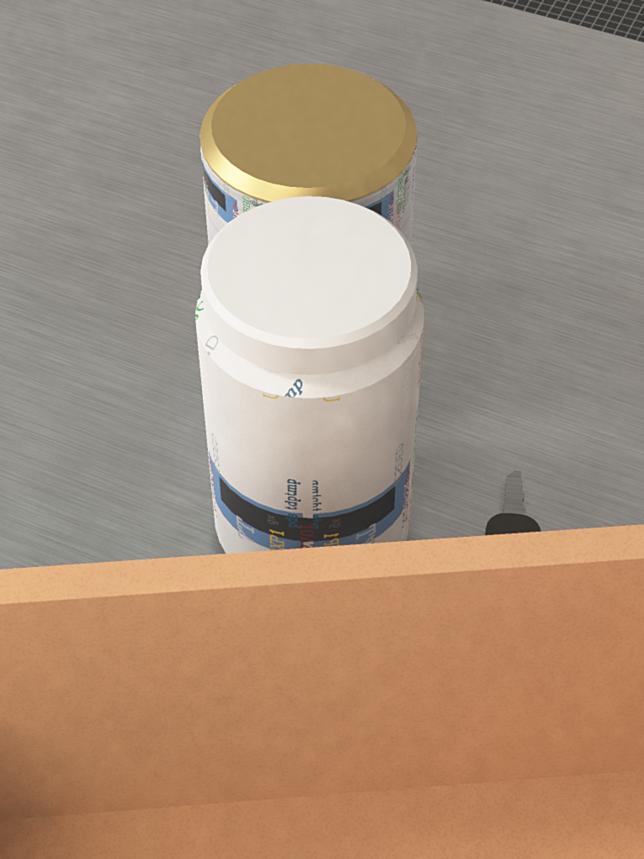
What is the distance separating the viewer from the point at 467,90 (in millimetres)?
713

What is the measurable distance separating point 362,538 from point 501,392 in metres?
0.112

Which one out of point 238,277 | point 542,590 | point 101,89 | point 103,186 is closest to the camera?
point 542,590

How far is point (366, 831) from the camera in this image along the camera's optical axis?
47.5 cm

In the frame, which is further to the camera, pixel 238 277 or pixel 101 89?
pixel 101 89

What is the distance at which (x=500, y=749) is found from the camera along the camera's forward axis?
469mm

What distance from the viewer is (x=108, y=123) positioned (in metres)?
0.698

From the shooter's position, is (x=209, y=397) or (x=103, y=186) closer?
(x=209, y=397)

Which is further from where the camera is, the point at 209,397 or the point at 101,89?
the point at 101,89

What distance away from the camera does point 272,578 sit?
0.394 m

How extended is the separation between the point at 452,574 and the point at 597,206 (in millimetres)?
309

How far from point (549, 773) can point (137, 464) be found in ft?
0.622

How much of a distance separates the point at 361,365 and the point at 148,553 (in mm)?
134

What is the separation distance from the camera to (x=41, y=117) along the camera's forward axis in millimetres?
701

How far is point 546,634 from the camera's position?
0.421 metres

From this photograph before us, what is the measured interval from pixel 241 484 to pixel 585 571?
5.26 inches

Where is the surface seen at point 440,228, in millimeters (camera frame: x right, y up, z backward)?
(50, 85, -653)

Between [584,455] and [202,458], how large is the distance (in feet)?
0.463

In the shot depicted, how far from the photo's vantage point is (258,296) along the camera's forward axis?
44.8 centimetres

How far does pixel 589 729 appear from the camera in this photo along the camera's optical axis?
0.464 m

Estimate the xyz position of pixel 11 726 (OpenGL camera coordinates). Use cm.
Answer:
(-8.7, -8.3, -43.5)

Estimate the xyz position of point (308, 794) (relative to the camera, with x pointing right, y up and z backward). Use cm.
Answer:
(-0.4, -11.3, -48.2)

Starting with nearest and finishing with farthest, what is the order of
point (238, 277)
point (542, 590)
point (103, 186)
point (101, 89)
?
point (542, 590) → point (238, 277) → point (103, 186) → point (101, 89)
